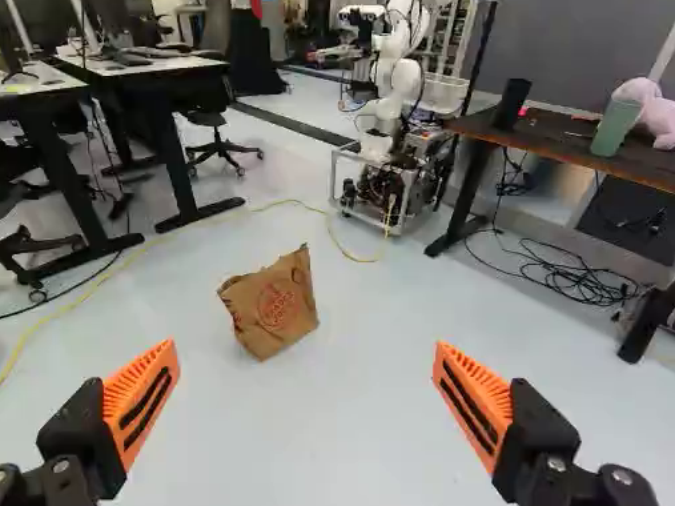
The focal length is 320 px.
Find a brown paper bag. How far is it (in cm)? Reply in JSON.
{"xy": [273, 302], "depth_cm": 115.6}
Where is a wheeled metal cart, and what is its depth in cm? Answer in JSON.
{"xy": [380, 192], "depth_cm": 178.0}
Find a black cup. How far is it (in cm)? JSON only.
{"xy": [514, 105], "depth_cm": 118.5}
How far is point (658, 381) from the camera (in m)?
1.11
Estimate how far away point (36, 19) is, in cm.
179.1
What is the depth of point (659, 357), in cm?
119.1
